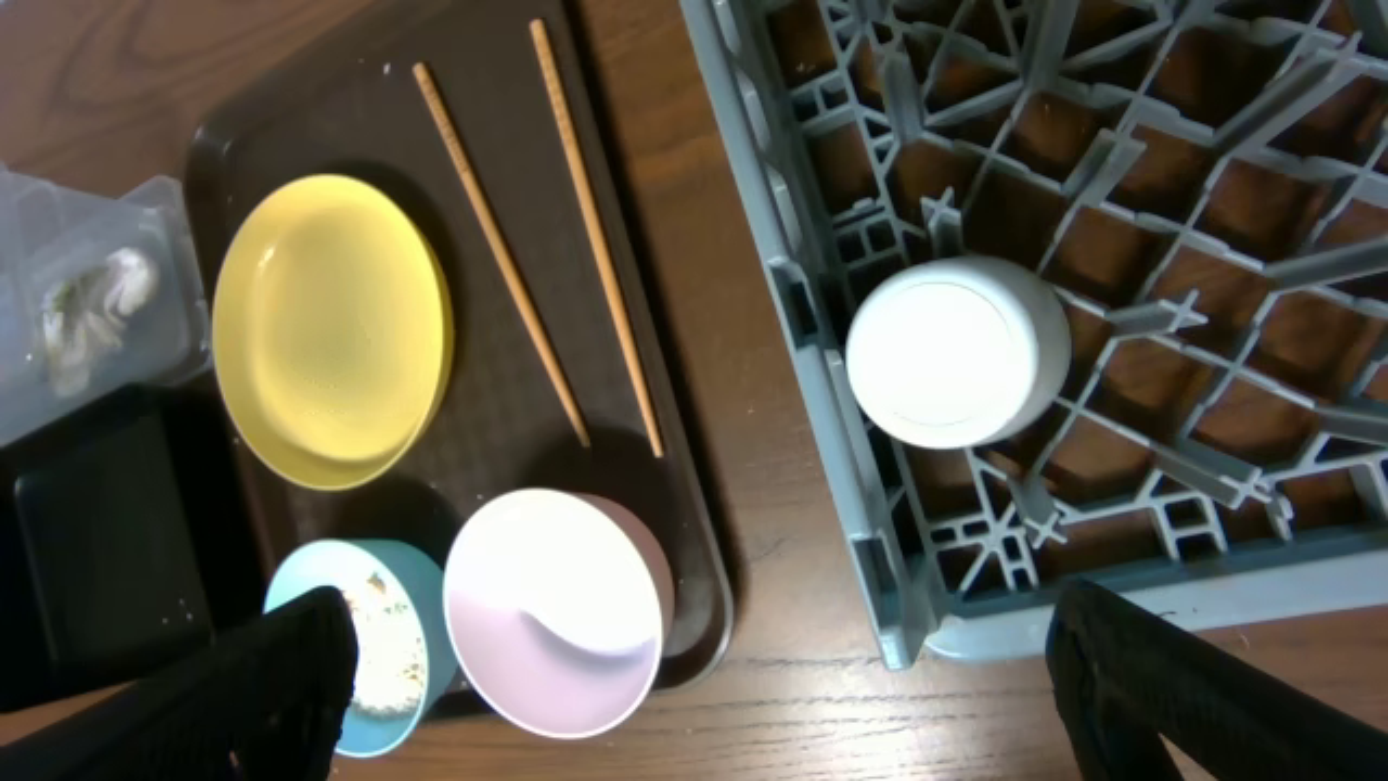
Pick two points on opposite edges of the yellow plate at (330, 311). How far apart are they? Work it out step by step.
Real span ≈ 18.4 cm
Opposite edges: (332, 176), (332, 489)
Span in the image = 489 − 176 = 313 px
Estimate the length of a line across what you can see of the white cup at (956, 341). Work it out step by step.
Real span ≈ 5.6 cm
Opposite edges: (946, 261), (969, 444)
Span in the image = √((969 − 946)² + (444 − 261)²) = 184 px
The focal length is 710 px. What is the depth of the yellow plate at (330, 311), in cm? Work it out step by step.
Distance = focal length × real span ÷ span in the image = 710 × 18.4 ÷ 313 = 41.7 cm
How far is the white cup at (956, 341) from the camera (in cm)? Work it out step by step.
Distance = focal length × real span ÷ span in the image = 710 × 5.6 ÷ 184 = 21.6 cm
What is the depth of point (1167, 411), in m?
0.276
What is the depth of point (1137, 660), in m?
0.077
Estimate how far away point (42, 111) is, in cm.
53.6
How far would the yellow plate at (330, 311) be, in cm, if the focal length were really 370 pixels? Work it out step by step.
Distance = focal length × real span ÷ span in the image = 370 × 18.4 ÷ 313 = 21.8 cm
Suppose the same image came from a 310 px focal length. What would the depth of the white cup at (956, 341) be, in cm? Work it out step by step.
Distance = focal length × real span ÷ span in the image = 310 × 5.6 ÷ 184 = 9.4 cm
